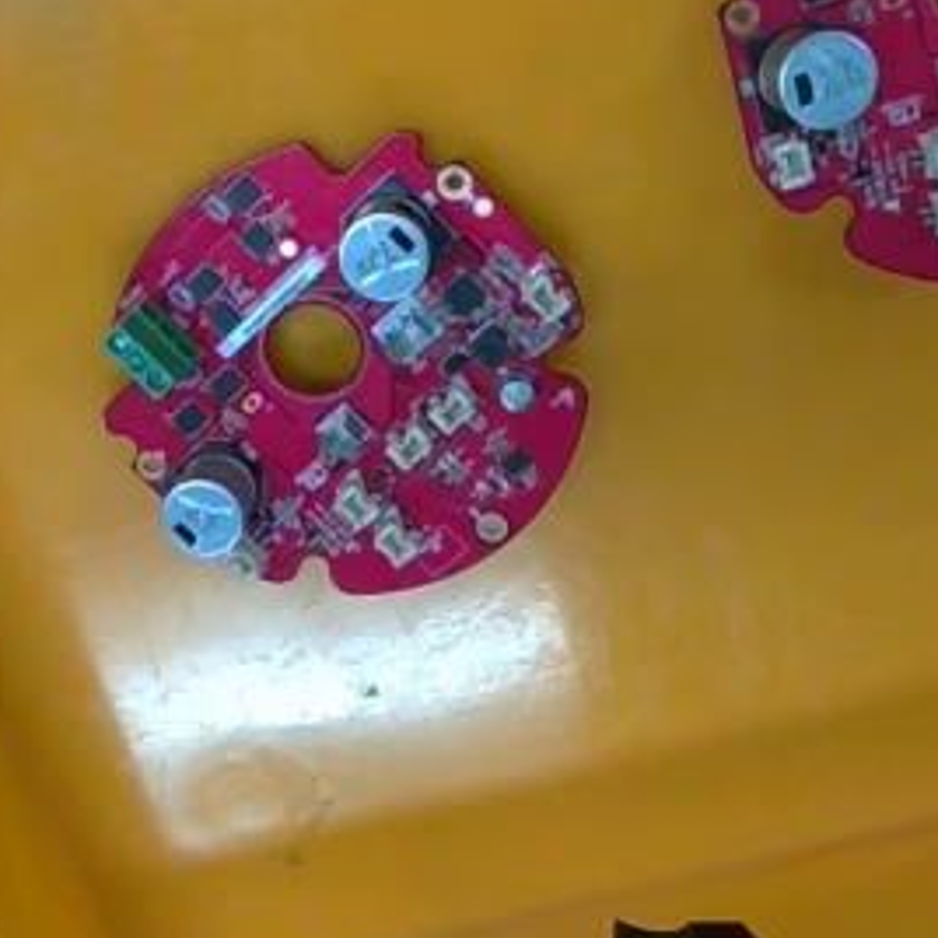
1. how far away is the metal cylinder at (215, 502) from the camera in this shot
That's 10.3 in.
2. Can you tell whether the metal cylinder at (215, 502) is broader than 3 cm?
no
